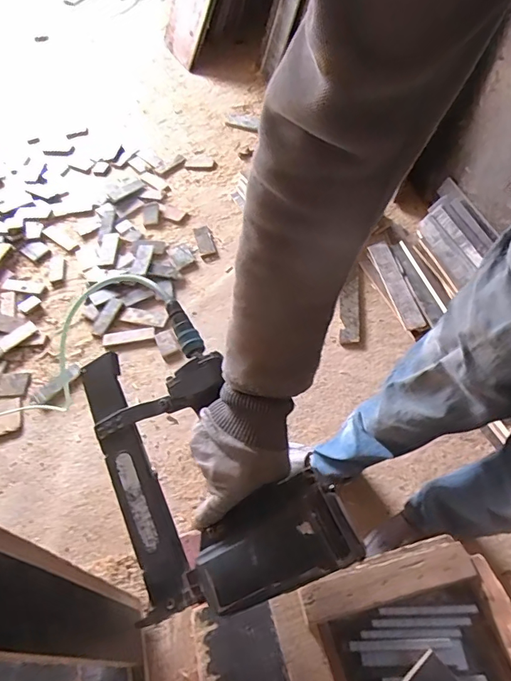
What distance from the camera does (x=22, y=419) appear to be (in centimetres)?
135.9

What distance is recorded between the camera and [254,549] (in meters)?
0.414

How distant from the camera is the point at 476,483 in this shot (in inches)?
30.91

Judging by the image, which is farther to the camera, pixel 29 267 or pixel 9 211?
pixel 9 211

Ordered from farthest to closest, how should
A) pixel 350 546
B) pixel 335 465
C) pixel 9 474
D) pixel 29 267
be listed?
pixel 29 267 > pixel 9 474 > pixel 335 465 > pixel 350 546

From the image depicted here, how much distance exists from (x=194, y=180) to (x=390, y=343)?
1.256 m

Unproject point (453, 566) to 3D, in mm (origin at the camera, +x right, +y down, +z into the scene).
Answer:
(213, 243, 480)

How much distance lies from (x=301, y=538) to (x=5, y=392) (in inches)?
52.43

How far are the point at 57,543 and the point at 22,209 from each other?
143.2cm

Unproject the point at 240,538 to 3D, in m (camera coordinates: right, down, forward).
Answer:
(-0.014, 0.188, 0.422)

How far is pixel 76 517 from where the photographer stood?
1178 mm

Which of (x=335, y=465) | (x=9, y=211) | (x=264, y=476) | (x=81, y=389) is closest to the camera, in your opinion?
(x=264, y=476)

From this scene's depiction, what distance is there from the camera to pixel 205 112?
2544 millimetres

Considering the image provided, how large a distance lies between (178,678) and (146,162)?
2.201 meters

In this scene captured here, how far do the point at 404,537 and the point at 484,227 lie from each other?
1065 millimetres

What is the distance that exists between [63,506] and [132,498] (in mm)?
865

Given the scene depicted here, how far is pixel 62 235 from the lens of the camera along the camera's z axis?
6.161 ft

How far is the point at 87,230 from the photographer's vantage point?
191.7 cm

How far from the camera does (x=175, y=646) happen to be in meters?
0.469

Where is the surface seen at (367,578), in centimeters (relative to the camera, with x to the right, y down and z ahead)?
(11.9, 25.2, 47.2)

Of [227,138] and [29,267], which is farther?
[227,138]

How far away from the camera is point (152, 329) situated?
156.3 centimetres

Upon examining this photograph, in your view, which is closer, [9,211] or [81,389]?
[81,389]
